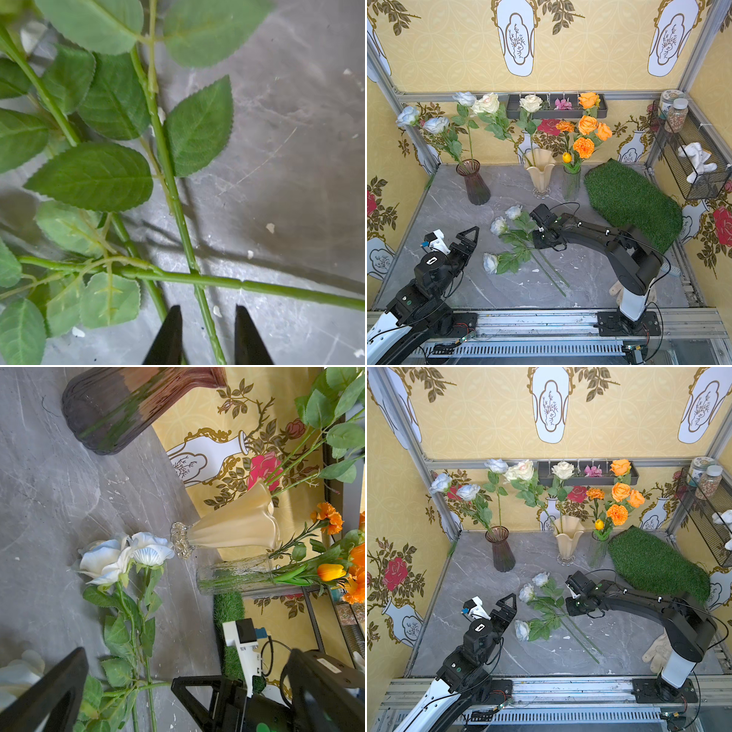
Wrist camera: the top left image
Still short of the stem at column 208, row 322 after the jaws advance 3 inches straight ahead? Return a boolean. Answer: False
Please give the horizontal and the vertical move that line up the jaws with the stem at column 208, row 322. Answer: Right: 0.1 inches, down: 1.7 inches
